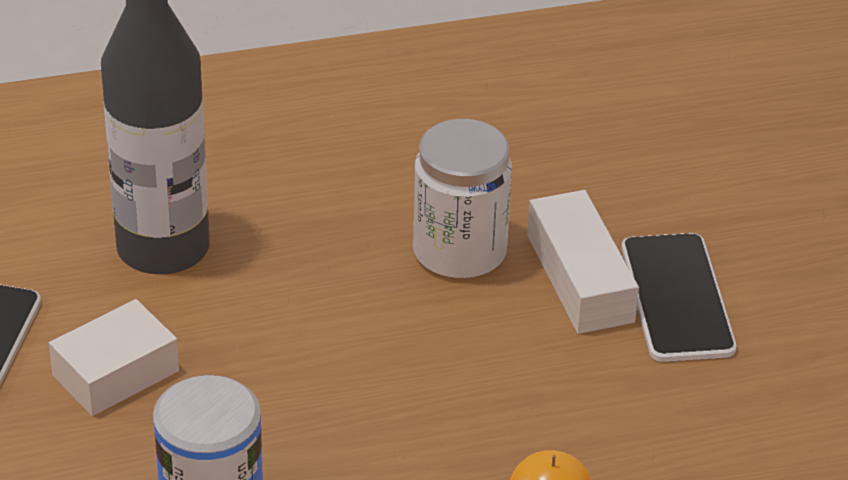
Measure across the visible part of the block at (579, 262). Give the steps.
Physical size ≈ 5.9 cm
Edge pixels: (549, 278), (614, 245)
Size in pixels = √((614 − 549)² + (278 − 245)²) = 73 px
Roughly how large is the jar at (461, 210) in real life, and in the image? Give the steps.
Physical size ≈ 12.7 cm
Edge pixels: (459, 277), (465, 119)
Size in pixels = √((465 − 459)² + (277 − 119)²) = 158 px
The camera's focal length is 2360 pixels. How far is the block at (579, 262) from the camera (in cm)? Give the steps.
Depth = focal length × physical size / size in pixels = 2360 × 5.9 / 73 = 190.7 cm
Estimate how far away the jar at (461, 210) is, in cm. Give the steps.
Depth = focal length × physical size / size in pixels = 2360 × 12.7 / 158 = 189.7 cm
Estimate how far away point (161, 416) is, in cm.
162.5
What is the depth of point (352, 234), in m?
1.938
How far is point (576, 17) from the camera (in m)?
2.170
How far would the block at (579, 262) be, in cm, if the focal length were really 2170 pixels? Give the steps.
Depth = focal length × physical size / size in pixels = 2170 × 5.9 / 73 = 175.4 cm
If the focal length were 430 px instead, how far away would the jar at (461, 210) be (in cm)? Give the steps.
Depth = focal length × physical size / size in pixels = 430 × 12.7 / 158 = 34.6 cm
